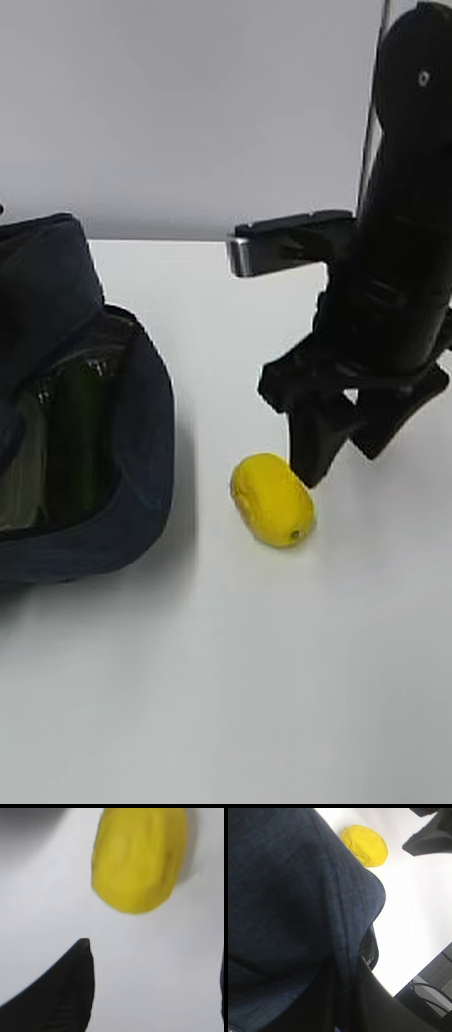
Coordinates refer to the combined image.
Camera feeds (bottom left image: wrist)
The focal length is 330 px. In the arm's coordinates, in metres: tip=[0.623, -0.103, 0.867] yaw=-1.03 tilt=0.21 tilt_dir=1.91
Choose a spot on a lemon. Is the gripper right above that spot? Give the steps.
Lemon: at (139, 847)
Spot straight below the gripper: (182, 875)
Error right in the image ≈ -0.018 m
Error up in the image ≈ 0.026 m
Image right, in the arm's axes = (cos(yaw), sin(yaw)) = (cos(-1.03), sin(-1.03)) = (0.515, -0.857)
Image up, in the arm's axes = (-sin(yaw), cos(yaw)) = (0.857, 0.515)
Move = error right × image right + error up × image up = -0.018 × (0.515, -0.857) + 0.026 × (0.857, 0.515) = (0.013, 0.029) m
Goal = tip + move = (0.623, -0.103) + (0.013, 0.029) = (0.636, -0.074) m
Distance to move = √(0.013² + 0.029²) = 0.032 m
Lined up (within 0.02 m)? 0.032 ≥ 0.02, so no
